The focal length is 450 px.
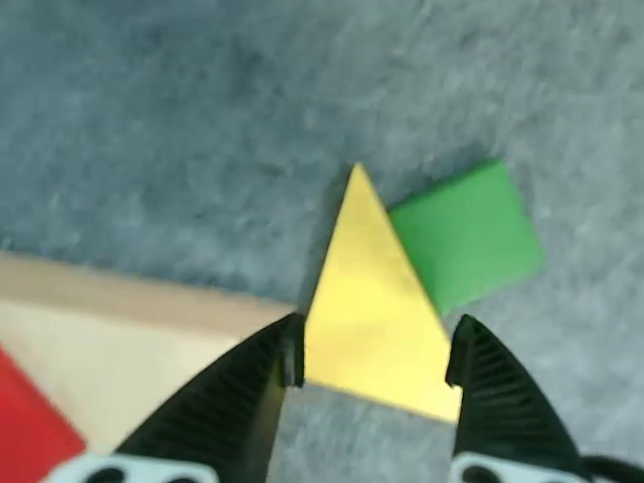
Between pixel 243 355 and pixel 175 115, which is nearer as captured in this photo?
pixel 243 355

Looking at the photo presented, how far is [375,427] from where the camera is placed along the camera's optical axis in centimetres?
15.7

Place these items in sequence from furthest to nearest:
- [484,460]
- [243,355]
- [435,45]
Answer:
[435,45], [243,355], [484,460]

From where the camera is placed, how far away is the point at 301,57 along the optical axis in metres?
0.130

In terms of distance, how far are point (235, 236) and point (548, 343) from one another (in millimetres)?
107

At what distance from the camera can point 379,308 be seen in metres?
0.139

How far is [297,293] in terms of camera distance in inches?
5.78

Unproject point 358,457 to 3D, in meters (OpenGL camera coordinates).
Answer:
(0.009, -0.076, -0.160)

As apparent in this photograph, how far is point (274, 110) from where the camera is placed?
0.133 m

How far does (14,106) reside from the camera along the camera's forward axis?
13.4cm

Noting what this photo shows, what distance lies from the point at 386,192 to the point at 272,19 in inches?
2.32

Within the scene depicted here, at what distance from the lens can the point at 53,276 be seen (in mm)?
137

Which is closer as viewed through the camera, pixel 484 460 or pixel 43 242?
pixel 484 460

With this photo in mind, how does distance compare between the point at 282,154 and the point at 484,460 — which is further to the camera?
the point at 282,154

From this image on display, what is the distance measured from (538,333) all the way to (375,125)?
3.36 inches

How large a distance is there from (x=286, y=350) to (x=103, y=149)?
8.3 centimetres

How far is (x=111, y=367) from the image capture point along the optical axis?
15.0cm

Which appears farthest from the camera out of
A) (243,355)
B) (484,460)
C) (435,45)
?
(435,45)

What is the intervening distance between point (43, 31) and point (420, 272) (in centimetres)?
12.9

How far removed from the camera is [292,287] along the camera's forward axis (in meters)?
0.146

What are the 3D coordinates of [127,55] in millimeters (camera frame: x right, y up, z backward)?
(-59, 53, -130)

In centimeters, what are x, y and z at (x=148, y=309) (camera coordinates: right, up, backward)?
(-5.7, -2.1, -13.9)

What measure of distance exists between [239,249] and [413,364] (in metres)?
0.066
